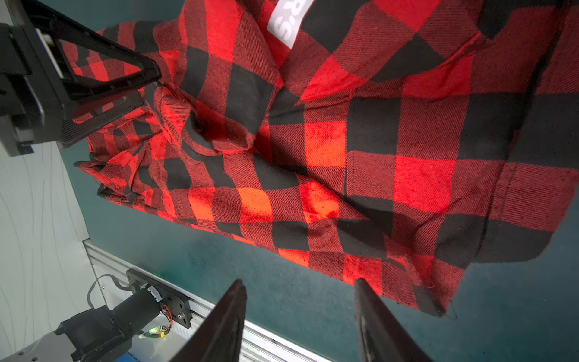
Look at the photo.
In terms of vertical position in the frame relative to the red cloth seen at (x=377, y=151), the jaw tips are further down.
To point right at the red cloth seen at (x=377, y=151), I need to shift 0.070m right and 0.030m up.
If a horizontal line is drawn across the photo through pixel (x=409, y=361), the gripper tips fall above it.
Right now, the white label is 0.186m from the gripper tips.
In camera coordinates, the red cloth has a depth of 0.163m.
